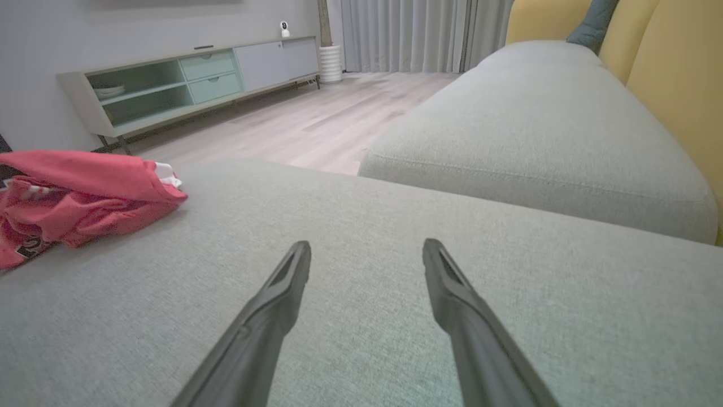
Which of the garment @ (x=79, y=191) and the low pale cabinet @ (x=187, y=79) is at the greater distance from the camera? the low pale cabinet
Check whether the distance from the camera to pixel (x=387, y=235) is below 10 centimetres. no
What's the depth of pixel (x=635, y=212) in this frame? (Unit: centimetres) 36.2 centimetres
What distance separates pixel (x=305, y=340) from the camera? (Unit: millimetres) 170 millimetres
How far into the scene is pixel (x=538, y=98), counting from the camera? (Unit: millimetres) 633 millimetres
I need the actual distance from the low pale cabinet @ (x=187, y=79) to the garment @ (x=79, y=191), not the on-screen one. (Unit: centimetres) 203.5 centimetres
